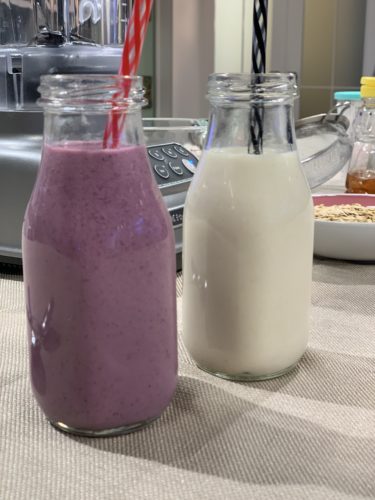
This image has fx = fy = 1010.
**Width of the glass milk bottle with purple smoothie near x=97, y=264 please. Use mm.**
59

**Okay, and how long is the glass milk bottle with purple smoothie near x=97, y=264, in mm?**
142

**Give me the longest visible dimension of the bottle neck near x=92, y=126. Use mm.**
39

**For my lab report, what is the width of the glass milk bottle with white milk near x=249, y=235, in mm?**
57

